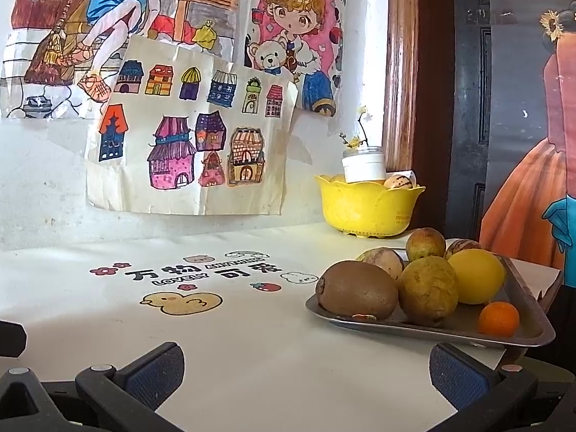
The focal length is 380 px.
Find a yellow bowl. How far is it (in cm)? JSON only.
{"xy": [366, 209], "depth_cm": 64.6}
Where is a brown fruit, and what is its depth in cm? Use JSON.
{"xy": [351, 288], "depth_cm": 28.0}
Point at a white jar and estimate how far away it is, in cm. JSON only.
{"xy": [363, 164], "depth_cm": 66.9}
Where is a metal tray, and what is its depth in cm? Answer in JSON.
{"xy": [532, 326], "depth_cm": 26.4}
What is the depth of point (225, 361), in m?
0.223
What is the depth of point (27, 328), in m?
0.217
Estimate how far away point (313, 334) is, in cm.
27.1
